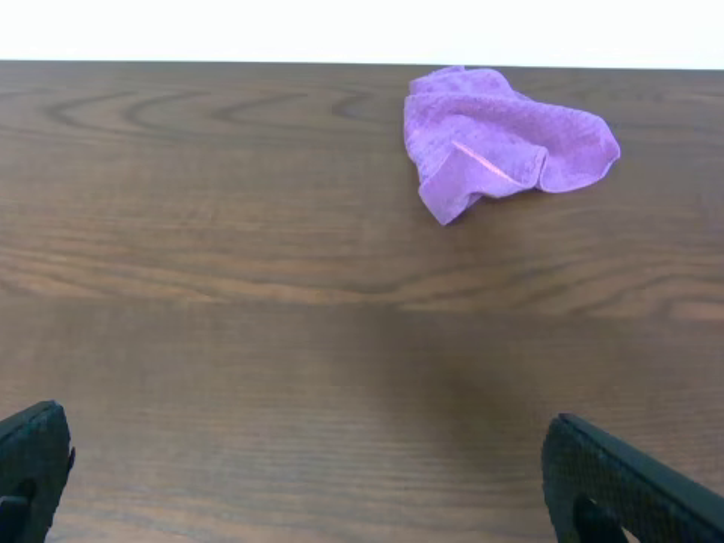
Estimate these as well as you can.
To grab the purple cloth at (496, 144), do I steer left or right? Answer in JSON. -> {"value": "right"}
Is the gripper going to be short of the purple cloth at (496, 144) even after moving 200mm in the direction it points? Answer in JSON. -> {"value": true}
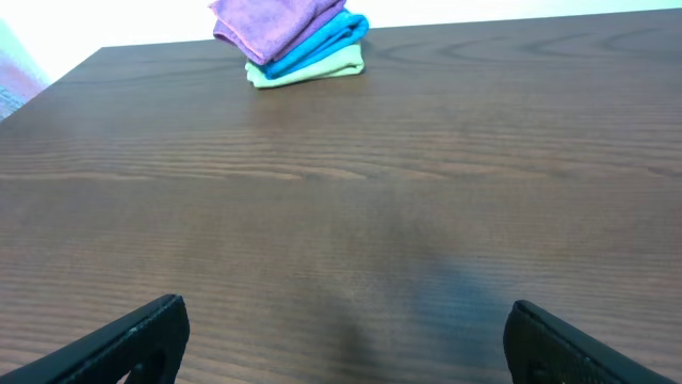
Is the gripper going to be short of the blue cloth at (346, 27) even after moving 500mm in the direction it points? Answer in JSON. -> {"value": false}
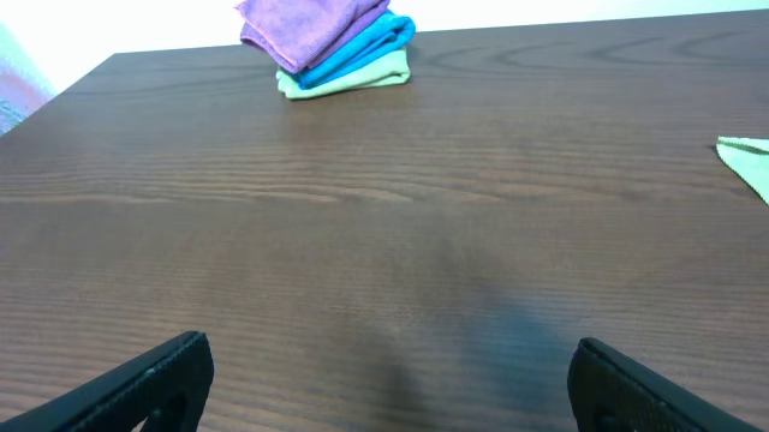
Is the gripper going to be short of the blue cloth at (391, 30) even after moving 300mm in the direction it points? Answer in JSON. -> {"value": true}
